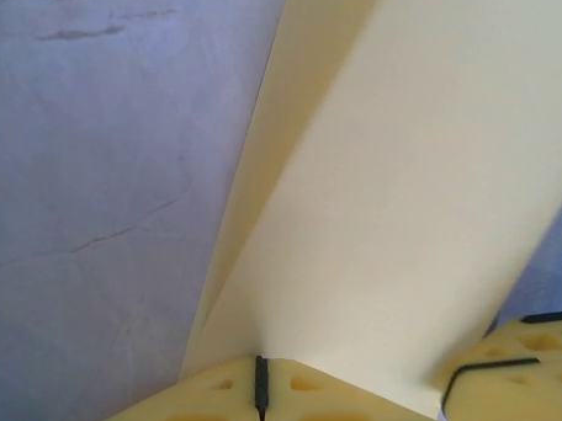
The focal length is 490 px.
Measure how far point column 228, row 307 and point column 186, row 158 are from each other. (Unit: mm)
28 mm
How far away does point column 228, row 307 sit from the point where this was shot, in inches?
3.3 in
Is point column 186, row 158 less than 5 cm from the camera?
no
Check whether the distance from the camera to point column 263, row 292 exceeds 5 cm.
yes
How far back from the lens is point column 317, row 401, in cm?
7.3 cm
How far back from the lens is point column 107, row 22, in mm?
59 mm
